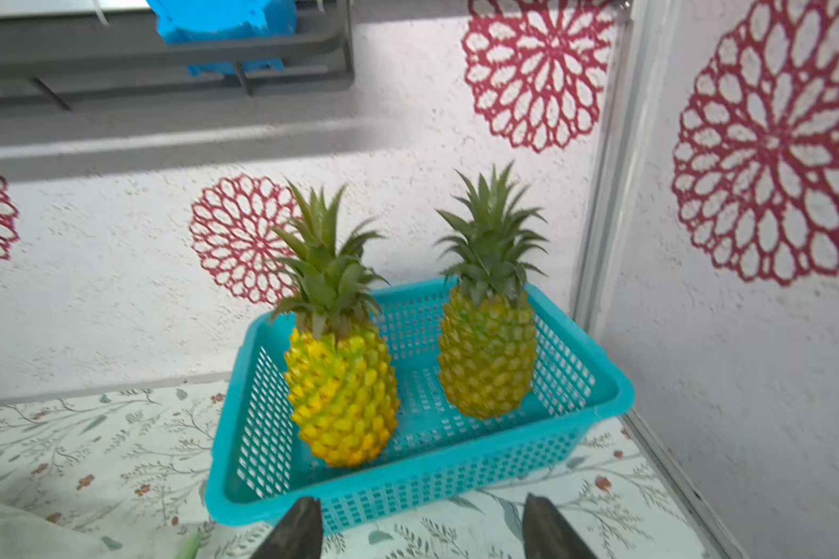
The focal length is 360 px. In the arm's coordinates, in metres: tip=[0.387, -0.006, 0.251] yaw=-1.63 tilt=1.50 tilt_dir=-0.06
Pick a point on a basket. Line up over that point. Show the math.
Basket: pixel (450, 453)
Where the gripper would land: below the image
Gap right in the image ≈ 0.008 m
Gap up in the image ≈ 0.129 m
Image right, in the arm's axes = (cos(yaw), sin(yaw)) = (cos(-1.63), sin(-1.63)) = (-0.059, -0.998)
Image up, in the arm's axes = (-sin(yaw), cos(yaw)) = (0.998, -0.059)
Move = gap right × image right + gap up × image up = 0.008 × (-0.059, -0.998) + 0.129 × (0.998, -0.059) = (0.128, -0.016) m
Goal = tip + move = (0.387, -0.006) + (0.128, -0.016) = (0.515, -0.022) m
Length of the move = √(0.128² + (-0.016)²) = 0.129 m
Already lined up (within 0.02 m)? 0.129 ≥ 0.02, so no
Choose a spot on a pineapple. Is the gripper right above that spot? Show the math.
Pineapple: pixel (343, 395)
Where the gripper would land: below the image
Gap right in the image ≈ -0.084 m
Gap up in the image ≈ 0.188 m
Image right, in the arm's axes = (cos(yaw), sin(yaw)) = (cos(-1.63), sin(-1.63)) = (-0.059, -0.998)
Image up, in the arm's axes = (-sin(yaw), cos(yaw)) = (0.998, -0.059)
Move = gap right × image right + gap up × image up = -0.084 × (-0.059, -0.998) + 0.188 × (0.998, -0.059) = (0.193, 0.073) m
Goal = tip + move = (0.387, -0.006) + (0.193, 0.073) = (0.580, 0.067) m
Length of the move = √(0.193² + 0.073²) = 0.206 m
Lined up (within 0.02 m)? 0.206 ≥ 0.02, so no
